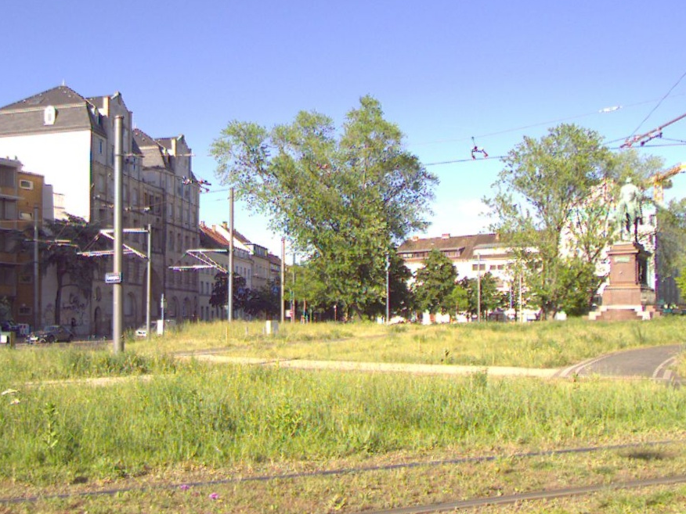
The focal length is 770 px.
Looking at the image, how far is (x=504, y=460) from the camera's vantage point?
26.6ft

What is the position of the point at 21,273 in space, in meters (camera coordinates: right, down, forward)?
(-32.70, 1.45, 74.68)

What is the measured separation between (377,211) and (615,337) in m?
41.8

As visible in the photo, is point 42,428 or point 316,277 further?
point 316,277

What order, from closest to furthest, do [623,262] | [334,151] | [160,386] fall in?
[160,386]
[623,262]
[334,151]

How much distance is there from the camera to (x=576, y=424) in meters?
10.5

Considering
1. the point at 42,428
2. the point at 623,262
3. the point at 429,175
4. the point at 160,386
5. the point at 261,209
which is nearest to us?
the point at 42,428

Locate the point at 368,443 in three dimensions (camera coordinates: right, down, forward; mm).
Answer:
(262, 1986, 8609)

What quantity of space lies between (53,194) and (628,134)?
6598 centimetres

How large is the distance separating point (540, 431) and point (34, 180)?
73.9 metres

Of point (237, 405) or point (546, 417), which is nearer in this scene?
point (237, 405)

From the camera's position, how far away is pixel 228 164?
2851 inches

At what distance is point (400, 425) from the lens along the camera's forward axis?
9.78 meters

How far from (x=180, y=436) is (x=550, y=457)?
381 cm

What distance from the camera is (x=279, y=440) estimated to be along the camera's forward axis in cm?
799

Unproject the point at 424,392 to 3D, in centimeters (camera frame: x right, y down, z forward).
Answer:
(115, 189, 1150)

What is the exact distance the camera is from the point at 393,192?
77.3m

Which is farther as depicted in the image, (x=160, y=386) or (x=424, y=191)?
(x=424, y=191)

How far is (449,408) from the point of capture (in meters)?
10.7

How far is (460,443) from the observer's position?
8975 millimetres

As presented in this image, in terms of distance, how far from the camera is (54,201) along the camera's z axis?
7521cm

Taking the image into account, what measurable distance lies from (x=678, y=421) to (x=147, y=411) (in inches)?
290

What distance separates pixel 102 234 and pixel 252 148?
54.0ft
